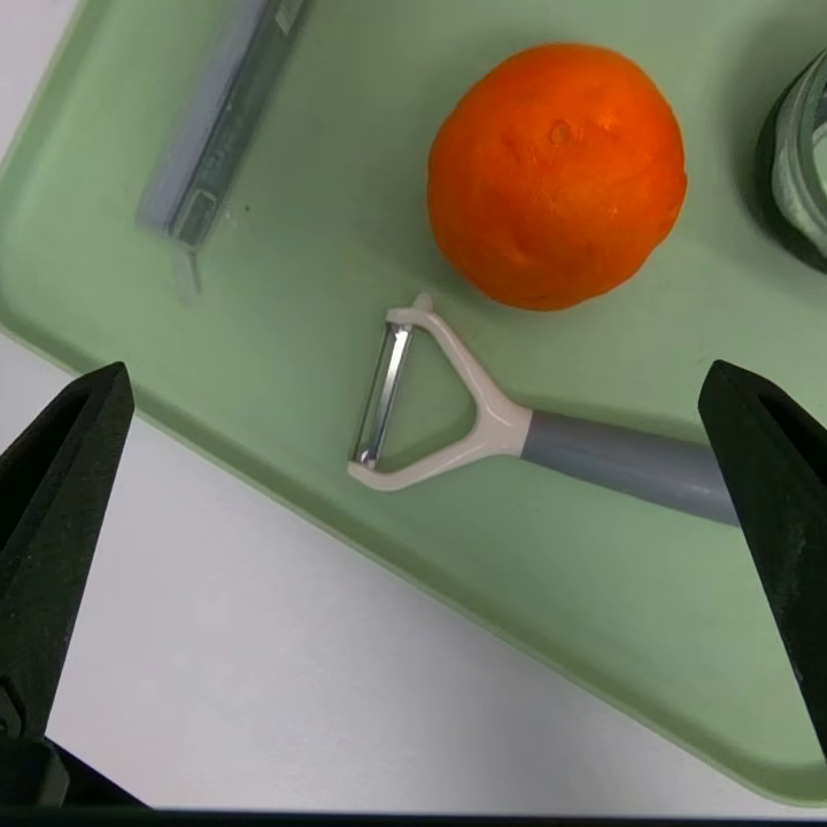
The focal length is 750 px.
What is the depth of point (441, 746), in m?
0.28
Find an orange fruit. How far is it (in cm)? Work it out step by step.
Location: (555, 187)
Edges: (470, 90), (643, 263)
Size in the image = √((643 − 470)² + (263 − 90)²) = 245 px
Actual size ≈ 6.7 cm
Distance = focal length × actual size ÷ size in the image = 750 × 6.7 ÷ 245 = 20.5 cm
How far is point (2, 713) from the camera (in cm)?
7.5
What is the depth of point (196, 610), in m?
0.29
